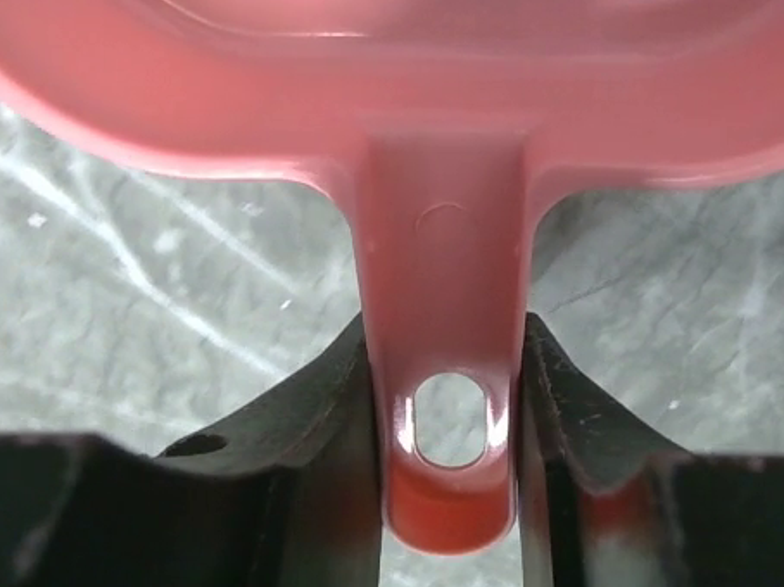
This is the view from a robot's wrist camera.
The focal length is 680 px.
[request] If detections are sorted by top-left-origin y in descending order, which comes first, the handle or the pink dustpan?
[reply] the handle
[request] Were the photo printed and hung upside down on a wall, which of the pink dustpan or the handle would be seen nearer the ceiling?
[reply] the handle
